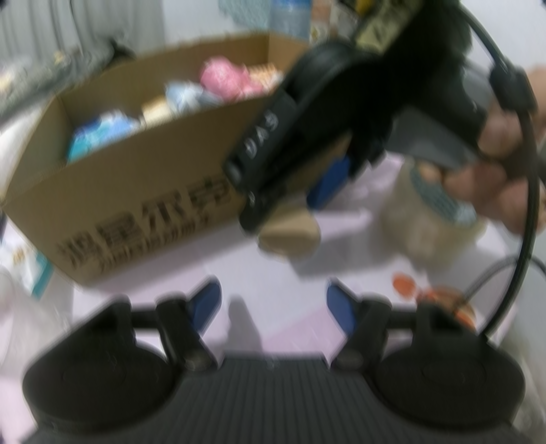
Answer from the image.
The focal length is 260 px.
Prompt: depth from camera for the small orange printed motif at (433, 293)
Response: 18.2 centimeters.

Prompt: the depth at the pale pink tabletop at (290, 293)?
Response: 18.2 centimeters or so.

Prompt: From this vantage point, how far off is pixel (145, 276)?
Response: 18.4 centimeters, roughly.

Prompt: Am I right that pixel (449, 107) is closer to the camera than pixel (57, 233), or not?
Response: Yes.

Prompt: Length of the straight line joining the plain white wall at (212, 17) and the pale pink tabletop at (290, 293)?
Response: Estimated: 263.5 centimeters.

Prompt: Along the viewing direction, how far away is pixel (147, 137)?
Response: About 12.1 centimeters.

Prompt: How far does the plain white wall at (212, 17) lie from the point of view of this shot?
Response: The depth is 177.3 centimeters.

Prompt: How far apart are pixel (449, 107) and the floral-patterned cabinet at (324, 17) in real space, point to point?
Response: Close to 96.7 centimeters.

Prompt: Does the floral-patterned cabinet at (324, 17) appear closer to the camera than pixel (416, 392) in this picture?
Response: No.

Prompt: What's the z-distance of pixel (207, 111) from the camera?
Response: 12.8 centimeters from the camera.

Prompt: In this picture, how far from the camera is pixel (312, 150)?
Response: Its depth is about 11.4 centimeters.

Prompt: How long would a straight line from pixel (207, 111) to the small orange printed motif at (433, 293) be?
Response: Best guess: 21.7 centimeters.

